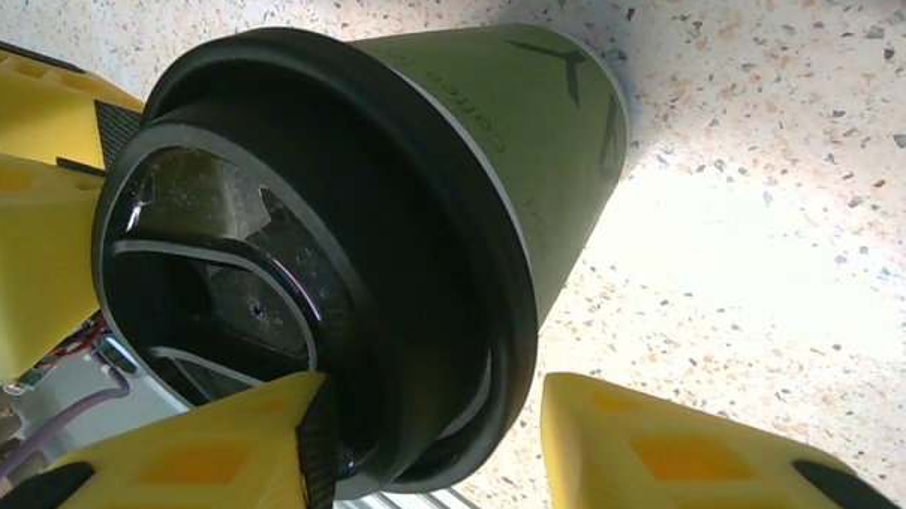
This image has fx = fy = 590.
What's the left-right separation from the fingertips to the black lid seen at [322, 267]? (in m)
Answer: left 0.016
